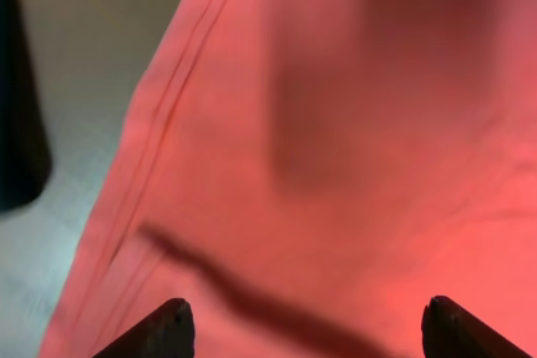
**How much do the fingers need to go left or right to get in line with the coral-red garment at pixel x=399, y=144?**
right by 4.8 cm

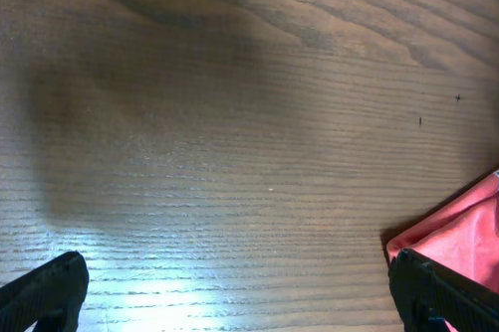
**How much do the fingers need to go left or right to get in line with the coral-red garment at pixel x=483, y=236?**
right by 16.6 cm

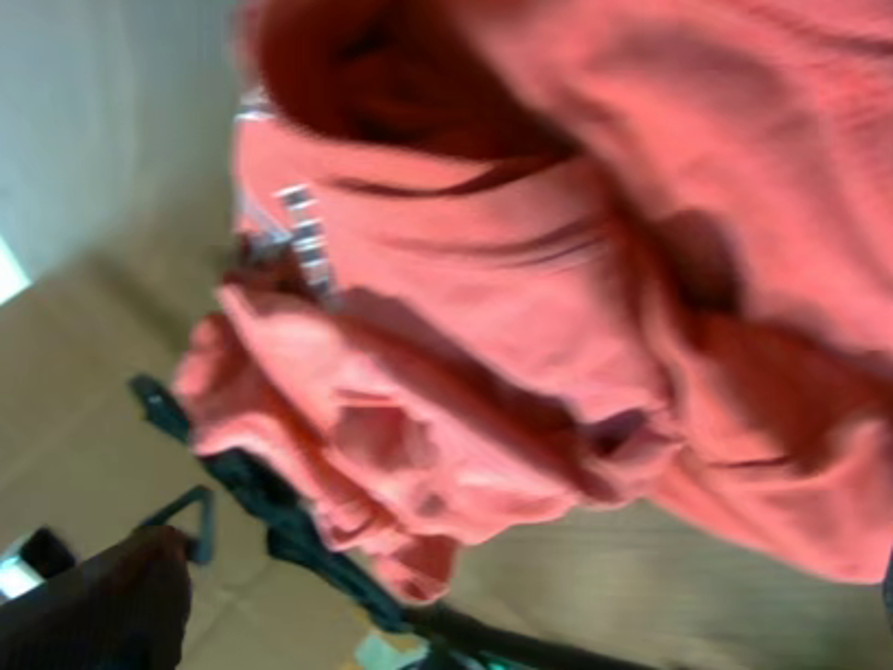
**How much do the fingers need to go left or right to get in line with the coral-red garment at pixel x=666, y=305?**
right by 2.7 cm

